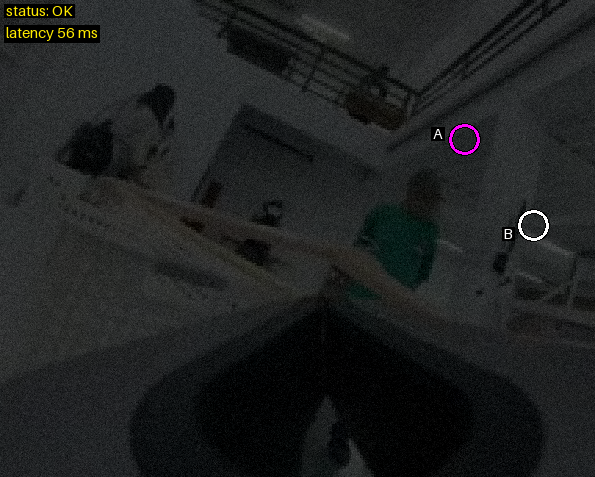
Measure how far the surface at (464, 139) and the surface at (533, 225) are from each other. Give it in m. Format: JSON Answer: {"result_m": 1.40}
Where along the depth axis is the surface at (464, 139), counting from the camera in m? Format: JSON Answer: {"result_m": 2.72}
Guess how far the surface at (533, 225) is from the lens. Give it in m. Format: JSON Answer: {"result_m": 1.61}
